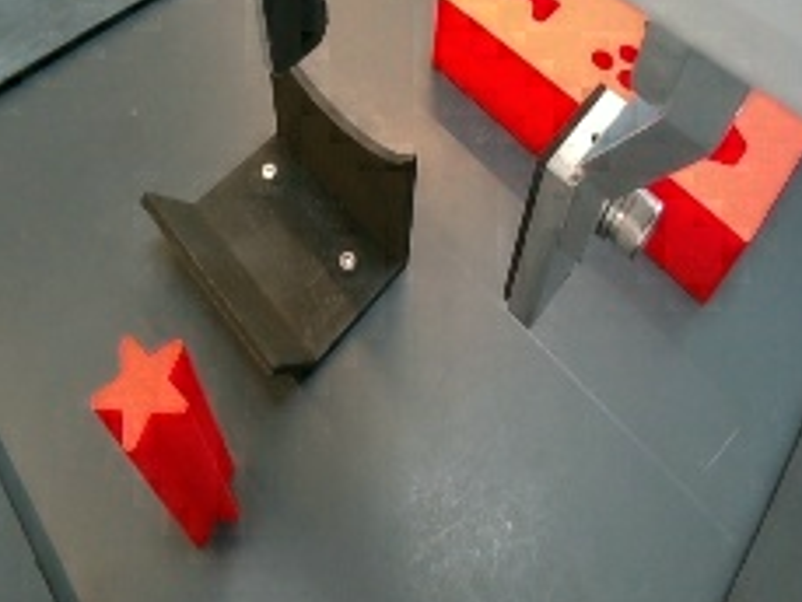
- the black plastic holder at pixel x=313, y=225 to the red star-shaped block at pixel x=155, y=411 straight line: 168mm.
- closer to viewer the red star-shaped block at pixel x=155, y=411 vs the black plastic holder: The red star-shaped block.
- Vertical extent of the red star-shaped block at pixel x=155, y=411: 101mm.
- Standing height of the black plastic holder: 62mm.
